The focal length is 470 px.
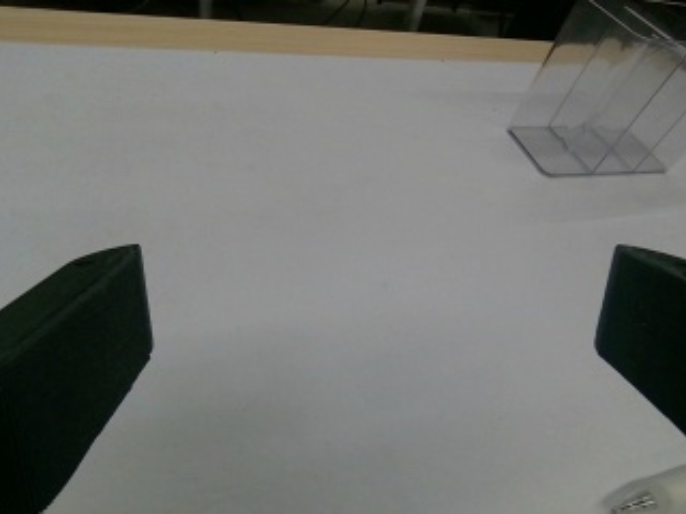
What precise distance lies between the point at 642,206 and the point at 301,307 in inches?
10.49

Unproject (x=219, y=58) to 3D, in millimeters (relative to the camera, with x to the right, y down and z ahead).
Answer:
(-91, -146, 342)

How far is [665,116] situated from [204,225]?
1.009ft

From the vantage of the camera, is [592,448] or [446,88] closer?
[592,448]

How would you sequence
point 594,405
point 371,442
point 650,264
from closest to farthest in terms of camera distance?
1. point 650,264
2. point 371,442
3. point 594,405

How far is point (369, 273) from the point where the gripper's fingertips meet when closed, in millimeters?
125

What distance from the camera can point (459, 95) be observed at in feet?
1.25

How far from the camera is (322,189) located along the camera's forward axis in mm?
270

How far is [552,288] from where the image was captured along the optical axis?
0.26 m

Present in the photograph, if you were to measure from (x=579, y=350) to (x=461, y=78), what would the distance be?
267 millimetres

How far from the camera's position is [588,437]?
0.657 feet

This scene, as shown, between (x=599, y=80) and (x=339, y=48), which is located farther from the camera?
(x=339, y=48)

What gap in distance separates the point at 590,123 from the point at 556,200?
0.07 meters

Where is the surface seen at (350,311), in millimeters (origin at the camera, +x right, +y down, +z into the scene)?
(3, 26, 218)

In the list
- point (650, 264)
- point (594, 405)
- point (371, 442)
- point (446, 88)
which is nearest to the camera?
point (650, 264)

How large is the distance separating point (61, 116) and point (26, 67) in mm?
56

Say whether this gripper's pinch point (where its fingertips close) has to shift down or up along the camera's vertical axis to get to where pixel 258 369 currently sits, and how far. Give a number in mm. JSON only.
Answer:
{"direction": "down", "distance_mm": 44}

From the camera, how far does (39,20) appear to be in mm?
362

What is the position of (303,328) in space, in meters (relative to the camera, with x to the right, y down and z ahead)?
(-0.018, 0.032, 0.207)

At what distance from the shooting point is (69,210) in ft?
0.73

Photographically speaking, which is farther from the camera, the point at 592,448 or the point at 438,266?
the point at 438,266

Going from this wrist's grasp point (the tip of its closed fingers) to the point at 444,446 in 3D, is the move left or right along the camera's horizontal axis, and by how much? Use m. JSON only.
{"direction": "right", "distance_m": 0.031}

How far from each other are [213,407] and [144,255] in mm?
81

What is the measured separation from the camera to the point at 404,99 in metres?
0.36

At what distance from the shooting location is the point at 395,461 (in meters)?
0.18

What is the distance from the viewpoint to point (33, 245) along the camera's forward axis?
0.20 m

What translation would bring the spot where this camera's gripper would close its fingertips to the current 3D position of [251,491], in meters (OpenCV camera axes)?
(-0.041, 0.079, 0.048)
